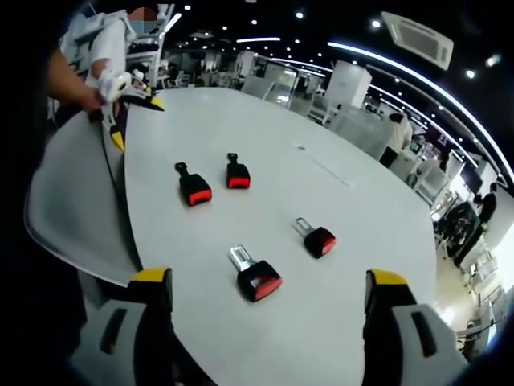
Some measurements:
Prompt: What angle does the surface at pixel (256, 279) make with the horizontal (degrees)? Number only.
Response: 4

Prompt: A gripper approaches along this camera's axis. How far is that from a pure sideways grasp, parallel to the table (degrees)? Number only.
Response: 39

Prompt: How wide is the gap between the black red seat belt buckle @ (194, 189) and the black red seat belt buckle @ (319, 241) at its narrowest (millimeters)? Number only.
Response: 171

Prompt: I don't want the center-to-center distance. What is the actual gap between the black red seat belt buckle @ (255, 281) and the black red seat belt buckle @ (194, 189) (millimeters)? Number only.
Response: 105

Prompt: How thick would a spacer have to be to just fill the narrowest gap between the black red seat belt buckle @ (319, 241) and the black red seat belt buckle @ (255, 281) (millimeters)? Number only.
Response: 90

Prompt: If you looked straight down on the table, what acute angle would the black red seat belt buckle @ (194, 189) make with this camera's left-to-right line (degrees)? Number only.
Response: 49

